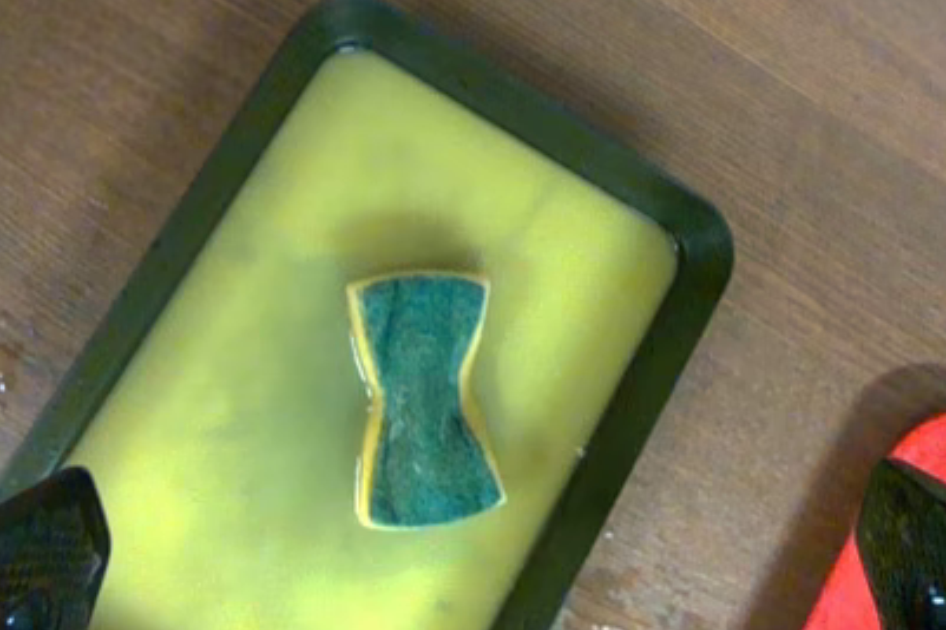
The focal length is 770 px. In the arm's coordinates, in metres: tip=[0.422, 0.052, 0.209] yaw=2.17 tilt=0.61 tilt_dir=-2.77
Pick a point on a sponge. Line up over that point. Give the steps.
Sponge: pixel (430, 482)
Where the gripper would land: (404, 398)
Gap right in the picture ~ 0.010 m
Gap up in the picture ~ -0.030 m
Picture right, in the arm's axes = (cos(yaw), sin(yaw)) = (cos(2.17), sin(2.17)) = (-0.564, 0.826)
Picture up, in the arm's axes = (-sin(yaw), cos(yaw)) = (-0.826, -0.564)
Move = gap right * picture right + gap up * picture up = 0.010 * (-0.564, 0.826) + (-0.030) * (-0.826, -0.564) = (0.019, 0.025) m
Target = tip + move = (0.422, 0.052) + (0.019, 0.025) = (0.441, 0.077) m
Length of the move = sqrt(0.019**2 + 0.025**2) = 0.031 m
Lined up to begin with (within 0.02 m)? 0.031 >= 0.02, so no
